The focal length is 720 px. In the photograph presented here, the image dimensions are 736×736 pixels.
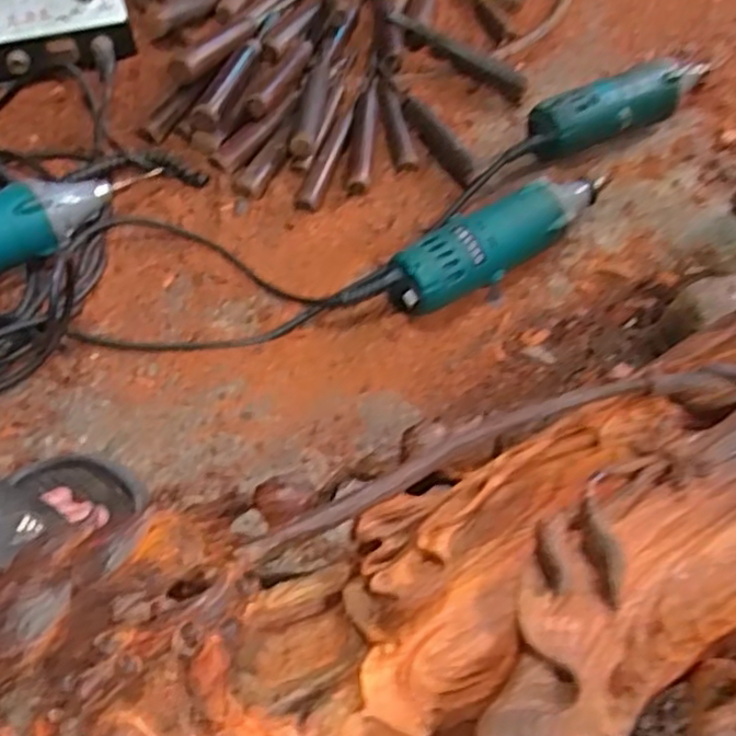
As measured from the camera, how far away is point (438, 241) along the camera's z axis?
0.516m

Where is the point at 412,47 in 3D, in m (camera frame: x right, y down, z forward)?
(0.044, -0.316, 0.706)

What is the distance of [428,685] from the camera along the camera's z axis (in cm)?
24.0

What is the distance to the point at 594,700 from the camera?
0.239 m

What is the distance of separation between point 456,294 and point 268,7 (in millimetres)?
396

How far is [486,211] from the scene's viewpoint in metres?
0.550

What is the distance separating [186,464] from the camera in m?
0.472

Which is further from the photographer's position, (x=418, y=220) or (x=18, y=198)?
(x=418, y=220)

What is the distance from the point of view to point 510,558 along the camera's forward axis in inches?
10.47

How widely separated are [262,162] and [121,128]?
146 mm

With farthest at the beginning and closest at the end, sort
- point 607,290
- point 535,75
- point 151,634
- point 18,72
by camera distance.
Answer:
point 535,75 → point 18,72 → point 607,290 → point 151,634

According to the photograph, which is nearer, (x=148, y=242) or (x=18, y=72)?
(x=148, y=242)

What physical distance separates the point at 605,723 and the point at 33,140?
0.618 meters

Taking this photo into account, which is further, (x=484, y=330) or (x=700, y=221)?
(x=700, y=221)

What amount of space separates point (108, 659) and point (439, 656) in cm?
10.7

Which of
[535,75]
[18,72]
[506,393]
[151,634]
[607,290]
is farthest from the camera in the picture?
[535,75]

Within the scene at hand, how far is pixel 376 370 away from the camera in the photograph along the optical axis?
0.514m

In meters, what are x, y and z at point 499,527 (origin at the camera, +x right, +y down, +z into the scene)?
(0.052, 0.062, 0.280)

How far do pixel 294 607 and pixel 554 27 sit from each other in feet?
2.259

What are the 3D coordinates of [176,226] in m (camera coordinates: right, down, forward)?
(-0.155, -0.115, 0.582)

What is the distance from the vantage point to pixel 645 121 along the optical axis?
0.673m

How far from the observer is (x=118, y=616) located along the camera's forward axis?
22.7 cm

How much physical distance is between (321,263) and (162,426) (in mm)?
179
